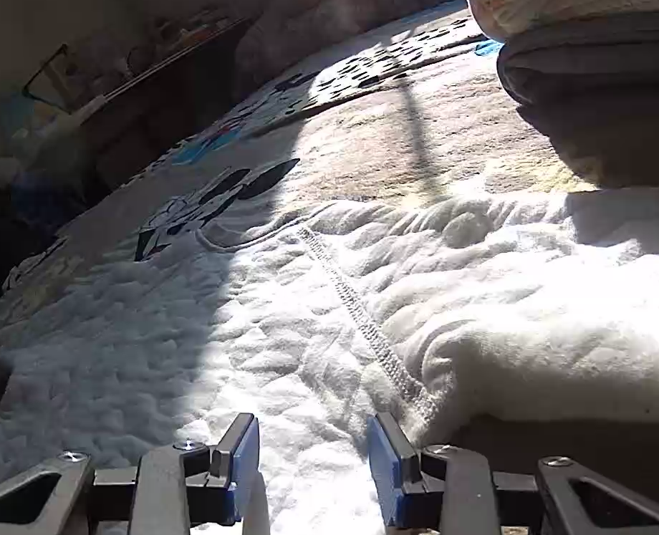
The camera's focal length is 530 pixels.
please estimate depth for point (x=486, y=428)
About 0.142 m from the camera.
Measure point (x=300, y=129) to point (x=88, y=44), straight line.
Around 1.771 m.
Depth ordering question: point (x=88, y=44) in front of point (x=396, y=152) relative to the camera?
no
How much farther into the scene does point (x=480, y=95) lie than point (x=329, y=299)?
Looks like 0.161 m.
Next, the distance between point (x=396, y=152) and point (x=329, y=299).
Around 0.177 m, point to point.
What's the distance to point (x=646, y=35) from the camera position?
About 0.238 m from the camera.
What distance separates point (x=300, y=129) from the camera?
Maybe 0.588 m.
